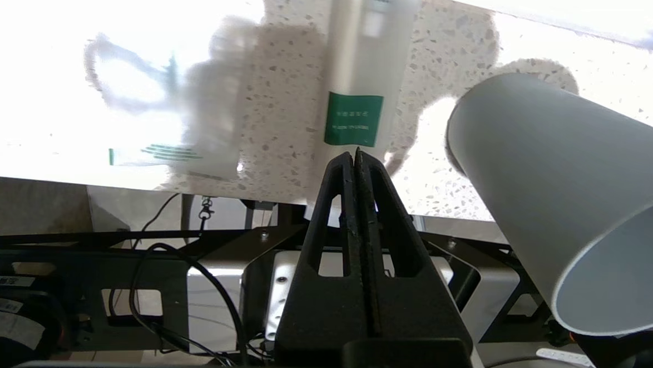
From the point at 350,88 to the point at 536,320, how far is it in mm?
478

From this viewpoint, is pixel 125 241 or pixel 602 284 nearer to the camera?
pixel 602 284

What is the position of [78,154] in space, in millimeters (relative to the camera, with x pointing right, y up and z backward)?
(-131, 16, -189)

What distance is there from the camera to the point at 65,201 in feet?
3.551

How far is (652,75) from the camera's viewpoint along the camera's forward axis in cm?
20.7

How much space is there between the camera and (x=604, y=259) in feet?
0.544

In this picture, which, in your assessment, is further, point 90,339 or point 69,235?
point 90,339

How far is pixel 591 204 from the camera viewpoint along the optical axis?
111mm

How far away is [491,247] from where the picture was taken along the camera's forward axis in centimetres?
43.9

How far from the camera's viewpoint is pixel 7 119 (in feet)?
0.571

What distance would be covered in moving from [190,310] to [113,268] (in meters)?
0.085

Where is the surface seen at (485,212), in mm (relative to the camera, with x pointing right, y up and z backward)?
(111, -20, -253)

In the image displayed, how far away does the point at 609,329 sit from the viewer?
142 mm

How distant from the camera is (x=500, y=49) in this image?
0.611ft

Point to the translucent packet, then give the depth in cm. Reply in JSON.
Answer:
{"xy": [162, 117], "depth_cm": 18.4}

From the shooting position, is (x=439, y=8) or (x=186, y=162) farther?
(x=186, y=162)

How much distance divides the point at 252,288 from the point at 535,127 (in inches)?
12.10

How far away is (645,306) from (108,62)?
0.256m
